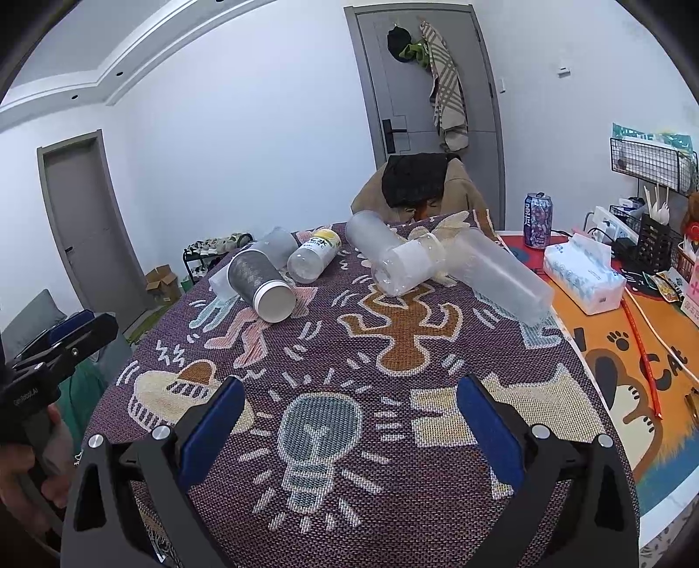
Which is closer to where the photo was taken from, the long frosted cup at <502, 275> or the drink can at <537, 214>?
long frosted cup

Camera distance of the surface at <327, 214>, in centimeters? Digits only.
185.4

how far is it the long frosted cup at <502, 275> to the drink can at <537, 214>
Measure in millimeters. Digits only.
256

